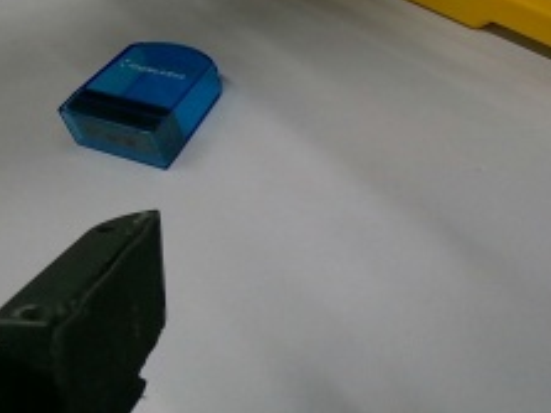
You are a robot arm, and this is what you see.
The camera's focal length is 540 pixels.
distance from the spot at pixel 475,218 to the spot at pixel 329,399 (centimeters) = 8.5
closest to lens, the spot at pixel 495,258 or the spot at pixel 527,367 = spot at pixel 527,367
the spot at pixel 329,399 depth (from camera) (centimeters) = 16.3
